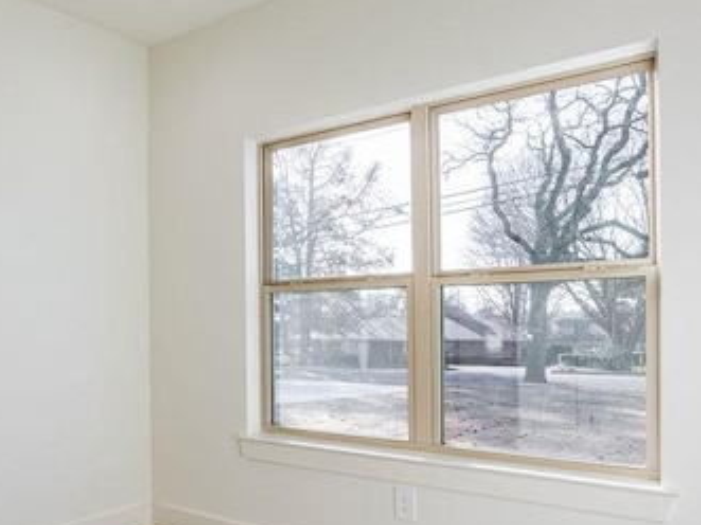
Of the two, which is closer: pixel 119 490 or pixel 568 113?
pixel 568 113

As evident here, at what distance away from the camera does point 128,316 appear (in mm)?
3467

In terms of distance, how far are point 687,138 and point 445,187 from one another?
87 centimetres

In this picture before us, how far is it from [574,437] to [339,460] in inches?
38.0

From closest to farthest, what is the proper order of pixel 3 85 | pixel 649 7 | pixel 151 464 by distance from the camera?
pixel 649 7, pixel 3 85, pixel 151 464

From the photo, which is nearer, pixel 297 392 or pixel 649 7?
pixel 649 7

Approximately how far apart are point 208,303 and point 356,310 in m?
0.80

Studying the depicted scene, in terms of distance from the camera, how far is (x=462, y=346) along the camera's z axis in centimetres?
280

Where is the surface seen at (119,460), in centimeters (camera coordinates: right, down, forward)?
(-123, 105, 334)

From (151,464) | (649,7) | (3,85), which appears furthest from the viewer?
(151,464)

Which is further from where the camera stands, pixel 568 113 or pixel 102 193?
pixel 102 193

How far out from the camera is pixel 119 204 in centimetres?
348

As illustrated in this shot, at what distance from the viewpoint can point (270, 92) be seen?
3.25 metres

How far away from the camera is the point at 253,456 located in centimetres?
316

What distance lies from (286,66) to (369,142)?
1.76 feet

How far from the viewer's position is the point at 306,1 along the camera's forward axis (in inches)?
125

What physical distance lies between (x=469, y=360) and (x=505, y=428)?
0.30 meters

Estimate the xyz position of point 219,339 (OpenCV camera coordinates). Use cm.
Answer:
(-67, 40, 332)

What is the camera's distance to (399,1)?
2908 mm

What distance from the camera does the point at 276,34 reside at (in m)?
3.25

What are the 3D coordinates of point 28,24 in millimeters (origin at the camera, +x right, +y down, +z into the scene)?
(-1523, -1119, 3097)

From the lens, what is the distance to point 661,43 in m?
2.38

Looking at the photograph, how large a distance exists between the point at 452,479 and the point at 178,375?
157 centimetres
